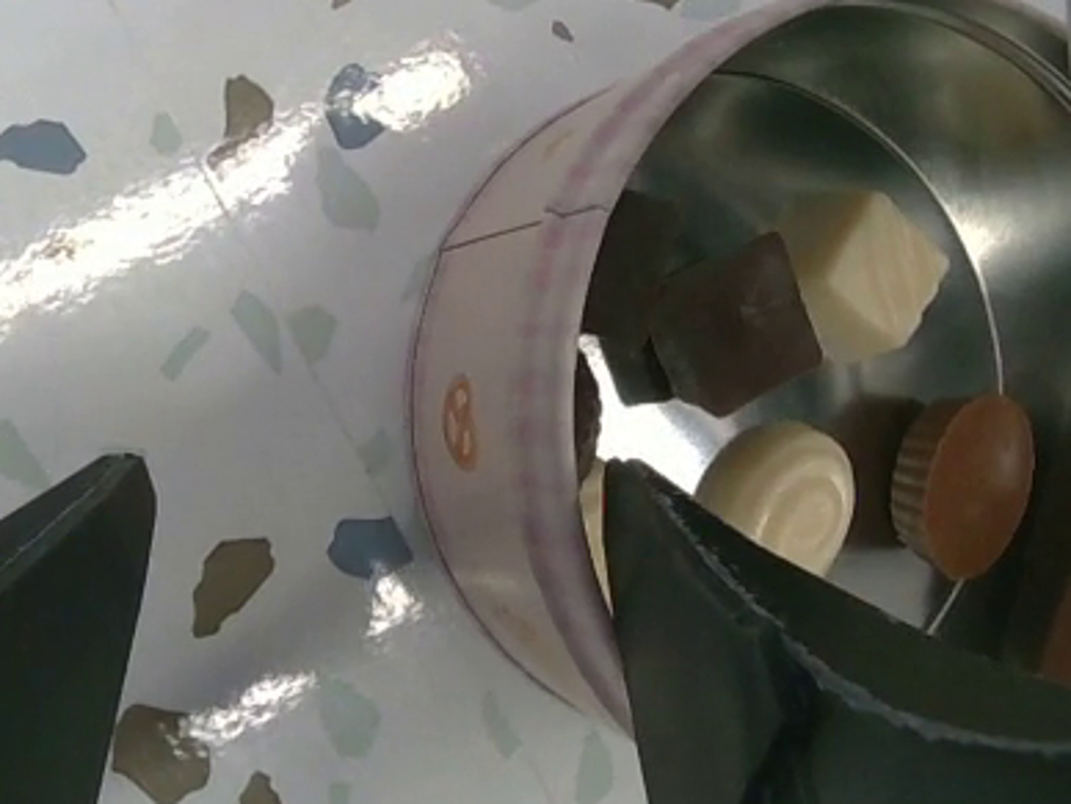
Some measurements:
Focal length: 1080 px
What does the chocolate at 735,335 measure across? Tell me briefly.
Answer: Measured across, the chocolate at 735,335 comes to 2.6 cm.
